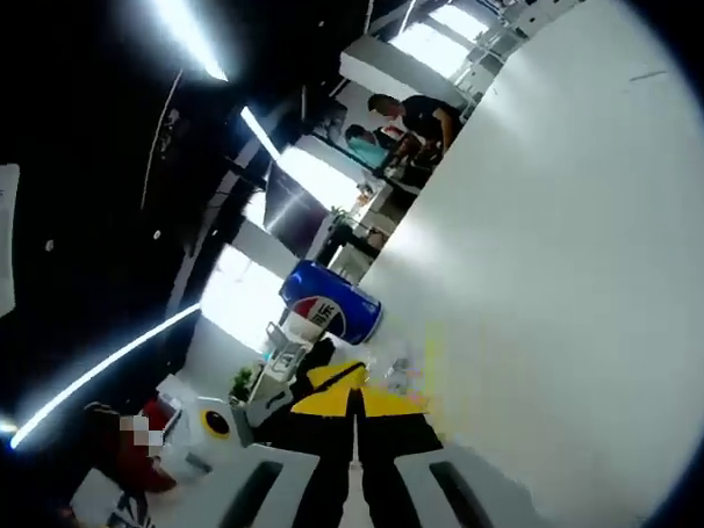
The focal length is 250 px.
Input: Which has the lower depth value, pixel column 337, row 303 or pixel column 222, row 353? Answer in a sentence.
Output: Weighing pixel column 337, row 303 against pixel column 222, row 353 for camera distance, the nearer is pixel column 337, row 303.
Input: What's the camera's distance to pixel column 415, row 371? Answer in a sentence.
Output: The range from the camera to pixel column 415, row 371 is 14.4 centimetres.
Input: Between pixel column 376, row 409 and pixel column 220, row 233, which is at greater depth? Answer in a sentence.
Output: Of pixel column 376, row 409 and pixel column 220, row 233, the camera is farther from pixel column 220, row 233.
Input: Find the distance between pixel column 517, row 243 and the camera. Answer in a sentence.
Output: The z-distance from the camera to pixel column 517, row 243 is 13.0 centimetres.
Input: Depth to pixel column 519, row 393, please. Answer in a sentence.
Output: The camera sees pixel column 519, row 393 at a depth of 7.2 centimetres.
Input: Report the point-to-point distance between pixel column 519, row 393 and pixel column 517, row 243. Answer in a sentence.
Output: The real-world distance between pixel column 519, row 393 and pixel column 517, row 243 is approximately 9.6 centimetres.
